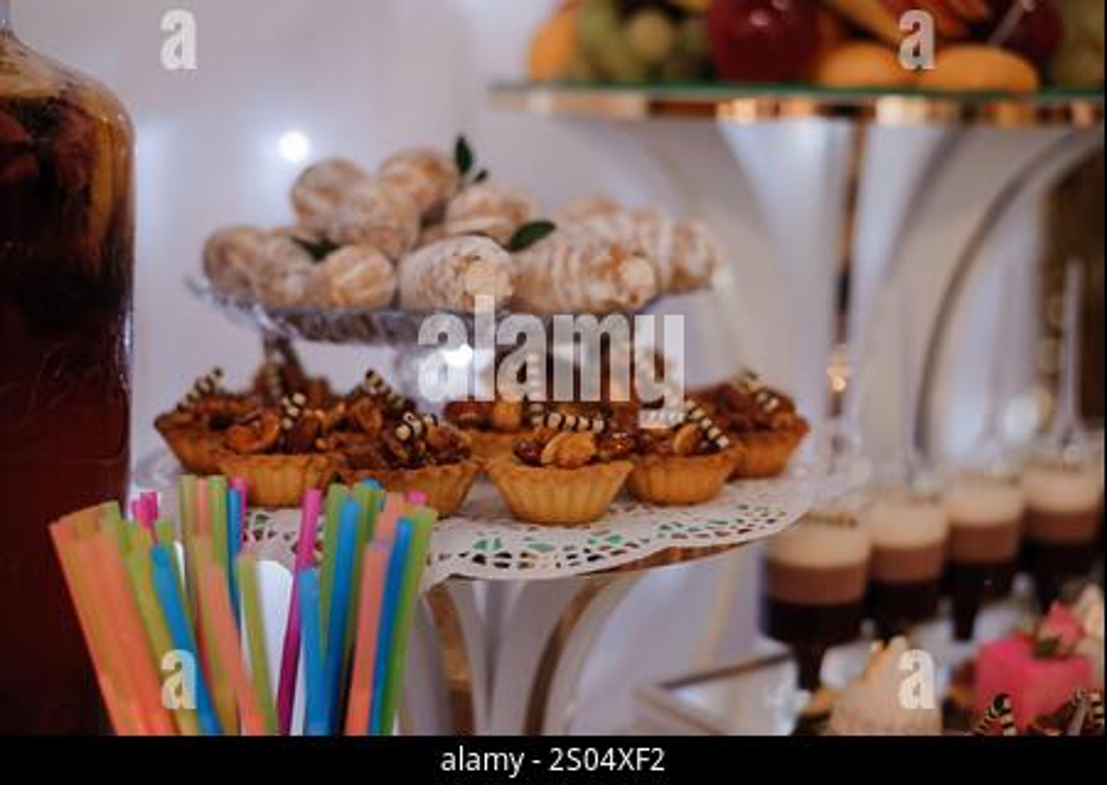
[INFO] nearest pick (the orange straw near (92, 626), the white paper doily near (554, 545)): orange straw
[INFO] straight-line distance the blue straw near (340, 606) to the pink straw near (296, 611) (cm): 3
[INFO] range to the pink straw near (296, 611) (cm): 88
[INFO] the caramel glazed pastry near (303, 439) est. width (cm): 6
